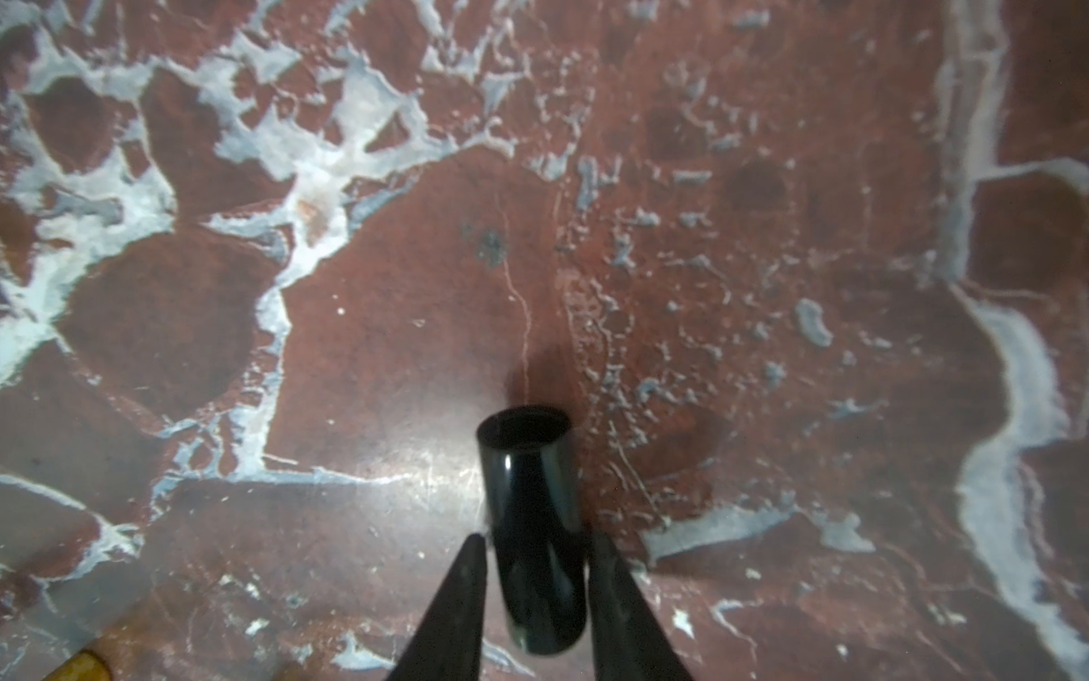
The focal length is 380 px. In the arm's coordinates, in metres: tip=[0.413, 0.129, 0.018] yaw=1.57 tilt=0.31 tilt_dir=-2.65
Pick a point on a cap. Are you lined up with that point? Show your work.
Cap: pixel (533, 518)
Going straight down, the gripper lands at: (537, 554)
Error right in the picture ~ 0.000 m
Error up in the picture ~ 0.017 m
Picture right, in the arm's axes = (cos(yaw), sin(yaw)) = (cos(1.57), sin(1.57)) = (0.001, 1.000)
Picture up, in the arm's axes = (-sin(yaw), cos(yaw)) = (-1.000, 0.001)
Move = error right * picture right + error up * picture up = 0.000 * (0.001, 1.000) + 0.017 * (-1.000, 0.001) = (-0.017, 0.000) m
Target = tip + move = (0.413, 0.129) + (-0.017, 0.000) = (0.396, 0.129) m
Distance to move = sqrt((-0.017)**2 + 0.000**2) = 0.017 m
Lined up (within 0.02 m)? 0.017 < 0.02, so yes
